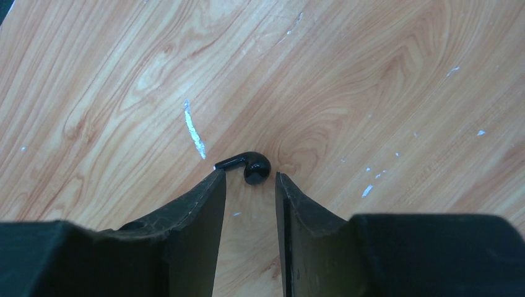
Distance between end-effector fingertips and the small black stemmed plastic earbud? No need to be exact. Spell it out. One centimetre.
